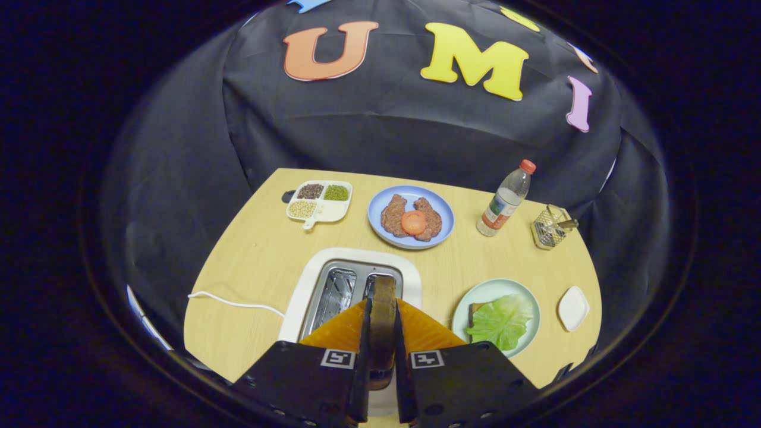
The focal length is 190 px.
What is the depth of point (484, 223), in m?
0.430
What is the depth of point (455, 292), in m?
0.326
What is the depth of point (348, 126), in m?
0.567
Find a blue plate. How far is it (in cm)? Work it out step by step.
Location: (411, 192)
Opposite edges: (368, 217), (454, 217)
Size in pixels = 454 - 368 = 86 px
True size: about 21.1 cm
Depth = focal length * true size / size in pixels = 190 * 21.1 / 86 = 46.6 cm
